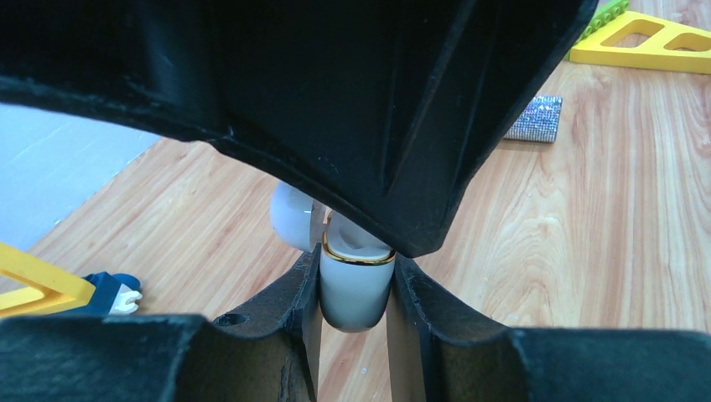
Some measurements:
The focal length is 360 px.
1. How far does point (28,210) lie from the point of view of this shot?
Maybe 16.9in.
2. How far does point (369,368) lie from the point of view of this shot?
Maybe 9.1in.
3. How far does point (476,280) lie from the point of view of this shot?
Maybe 9.9in.
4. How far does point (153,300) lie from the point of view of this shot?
Maybe 12.6in.
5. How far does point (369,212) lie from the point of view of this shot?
Maybe 3.3in.
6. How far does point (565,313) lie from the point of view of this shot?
Maybe 8.7in.
